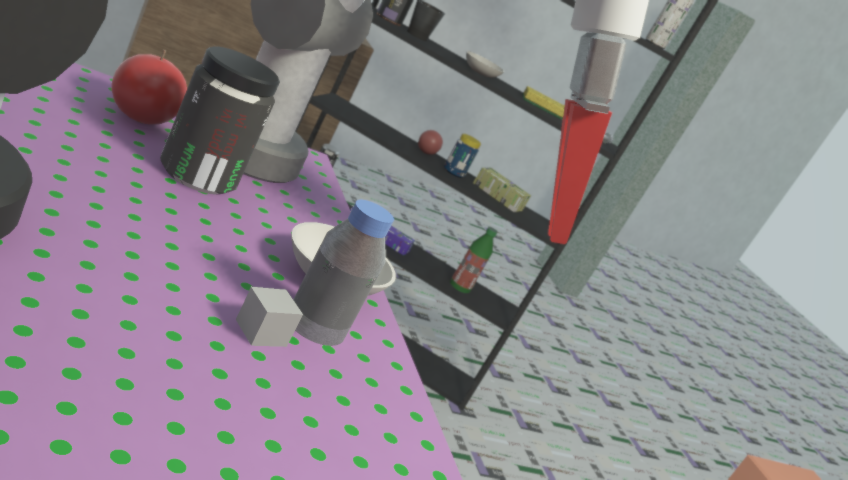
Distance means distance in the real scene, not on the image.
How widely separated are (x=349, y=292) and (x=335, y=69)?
2048mm

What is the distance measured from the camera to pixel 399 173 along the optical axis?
148.81 inches

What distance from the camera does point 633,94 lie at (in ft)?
13.510

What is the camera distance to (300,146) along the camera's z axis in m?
0.839

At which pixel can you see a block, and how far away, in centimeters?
(268, 317), 54.4 centimeters

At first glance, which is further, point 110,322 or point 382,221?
point 382,221

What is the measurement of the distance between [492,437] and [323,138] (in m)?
1.099

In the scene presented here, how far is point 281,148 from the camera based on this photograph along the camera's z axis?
0.807 meters

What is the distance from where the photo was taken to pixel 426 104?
3.636 m

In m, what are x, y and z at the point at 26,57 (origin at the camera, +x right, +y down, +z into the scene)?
(-0.225, -0.103, 0.460)

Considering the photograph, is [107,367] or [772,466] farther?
[772,466]

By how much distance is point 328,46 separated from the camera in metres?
0.779

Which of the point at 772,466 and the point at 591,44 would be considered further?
the point at 772,466

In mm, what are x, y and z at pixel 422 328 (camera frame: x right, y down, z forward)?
(-5, 276, 2537)

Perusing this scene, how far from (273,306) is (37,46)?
0.702 ft

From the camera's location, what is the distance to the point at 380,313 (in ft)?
2.234

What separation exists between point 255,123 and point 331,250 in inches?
7.43

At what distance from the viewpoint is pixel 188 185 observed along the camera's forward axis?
28.03 inches
